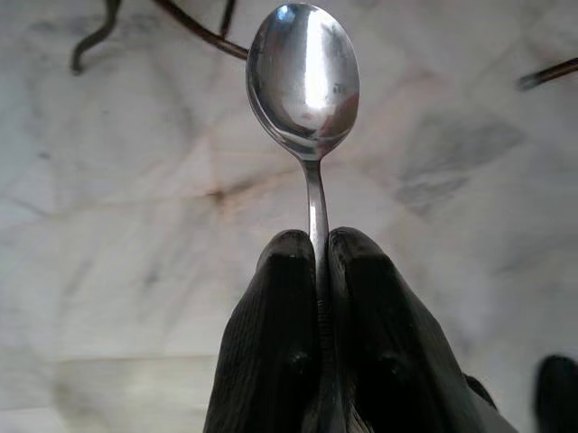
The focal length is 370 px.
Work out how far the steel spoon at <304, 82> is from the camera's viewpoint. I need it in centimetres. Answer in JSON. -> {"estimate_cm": 11.9}
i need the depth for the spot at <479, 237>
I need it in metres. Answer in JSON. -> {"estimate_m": 0.791}
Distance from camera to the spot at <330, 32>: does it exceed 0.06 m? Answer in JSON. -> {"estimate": true}
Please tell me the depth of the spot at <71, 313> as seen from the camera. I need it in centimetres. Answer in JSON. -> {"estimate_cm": 81.9}
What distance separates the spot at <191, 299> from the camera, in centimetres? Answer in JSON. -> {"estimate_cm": 77.1}
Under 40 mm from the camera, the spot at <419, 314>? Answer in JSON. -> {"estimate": false}
